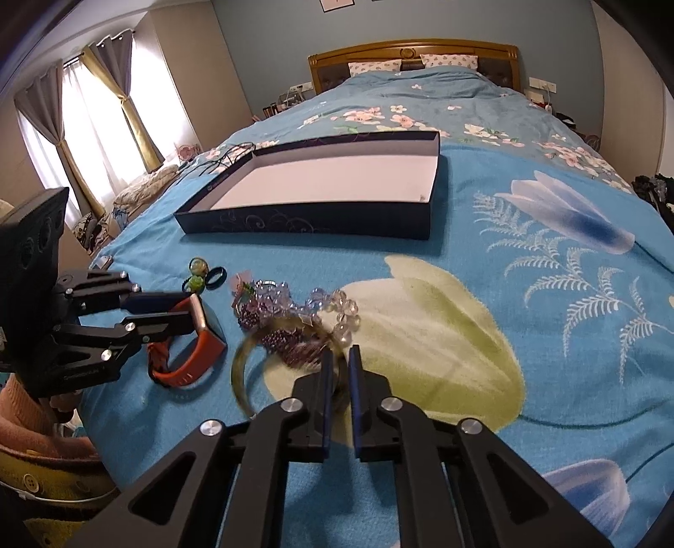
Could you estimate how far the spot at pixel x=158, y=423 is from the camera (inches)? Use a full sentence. Looking through the camera, the spot at pixel x=158, y=423 is about 5.0 inches away.
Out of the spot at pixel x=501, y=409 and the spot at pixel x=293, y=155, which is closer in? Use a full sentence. Of the spot at pixel x=293, y=155 and the spot at pixel x=501, y=409, the one nearer the lens is the spot at pixel x=501, y=409.
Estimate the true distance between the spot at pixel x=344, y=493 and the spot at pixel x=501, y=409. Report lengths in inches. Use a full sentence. The distance separating the spot at pixel x=344, y=493 and the spot at pixel x=501, y=409 is roughly 3.2 inches.
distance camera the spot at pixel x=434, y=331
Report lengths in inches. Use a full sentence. The spot at pixel x=434, y=331 has a depth from the camera of 5.2 inches.
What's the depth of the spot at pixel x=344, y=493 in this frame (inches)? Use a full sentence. From the lens, the spot at pixel x=344, y=493 is about 3.5 inches away.
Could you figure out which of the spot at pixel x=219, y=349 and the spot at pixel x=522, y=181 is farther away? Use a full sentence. Of the spot at pixel x=219, y=349 and the spot at pixel x=522, y=181, the more remote from the camera is the spot at pixel x=522, y=181.
